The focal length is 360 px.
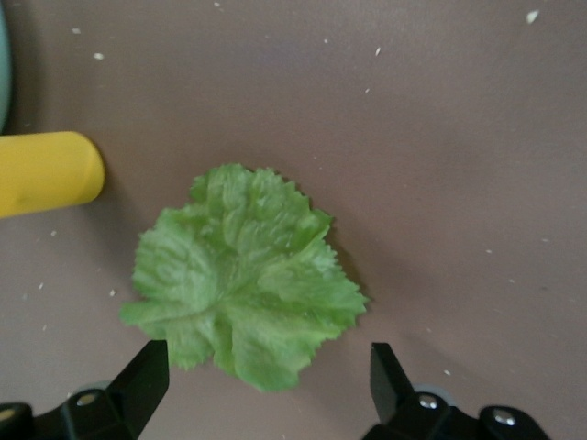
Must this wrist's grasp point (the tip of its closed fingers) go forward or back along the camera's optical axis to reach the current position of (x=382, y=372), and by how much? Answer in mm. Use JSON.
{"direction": "back", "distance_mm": 39}

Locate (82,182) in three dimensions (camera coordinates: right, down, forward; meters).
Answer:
(-0.132, -0.024, 0.217)

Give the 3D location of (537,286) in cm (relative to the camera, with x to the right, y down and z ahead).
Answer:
(9.6, 2.6, 14.0)

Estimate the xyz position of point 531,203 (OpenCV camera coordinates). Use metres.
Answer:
(0.090, -0.007, 0.134)

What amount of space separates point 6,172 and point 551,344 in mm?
271

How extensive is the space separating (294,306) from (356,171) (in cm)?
7.5

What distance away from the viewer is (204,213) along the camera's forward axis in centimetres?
19.2

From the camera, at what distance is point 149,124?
0.204m

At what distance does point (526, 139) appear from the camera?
0.130 m

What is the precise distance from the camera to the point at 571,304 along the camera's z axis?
137 millimetres

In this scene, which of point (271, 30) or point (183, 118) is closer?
point (271, 30)

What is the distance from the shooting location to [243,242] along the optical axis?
184mm

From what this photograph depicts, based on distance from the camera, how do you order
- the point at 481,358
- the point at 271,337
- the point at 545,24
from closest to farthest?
the point at 545,24
the point at 481,358
the point at 271,337

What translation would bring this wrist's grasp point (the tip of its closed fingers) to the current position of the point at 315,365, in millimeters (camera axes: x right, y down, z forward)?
(21, 20, 33)

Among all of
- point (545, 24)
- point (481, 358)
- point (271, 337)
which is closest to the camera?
point (545, 24)

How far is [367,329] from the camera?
0.581 feet

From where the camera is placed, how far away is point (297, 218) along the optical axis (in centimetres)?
17.4

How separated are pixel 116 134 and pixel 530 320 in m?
0.238

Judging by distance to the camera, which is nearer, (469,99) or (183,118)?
(469,99)

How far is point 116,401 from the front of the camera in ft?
0.368

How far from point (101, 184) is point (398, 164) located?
18.9 centimetres

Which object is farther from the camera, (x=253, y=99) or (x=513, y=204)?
(x=253, y=99)

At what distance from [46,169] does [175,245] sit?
8.7cm

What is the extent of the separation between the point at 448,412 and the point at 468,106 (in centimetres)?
10.7

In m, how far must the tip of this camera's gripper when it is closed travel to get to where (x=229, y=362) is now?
0.059

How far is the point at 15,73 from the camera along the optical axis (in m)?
0.243

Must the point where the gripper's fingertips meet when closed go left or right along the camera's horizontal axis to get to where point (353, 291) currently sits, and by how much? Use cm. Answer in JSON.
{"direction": "right", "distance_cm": 3.8}
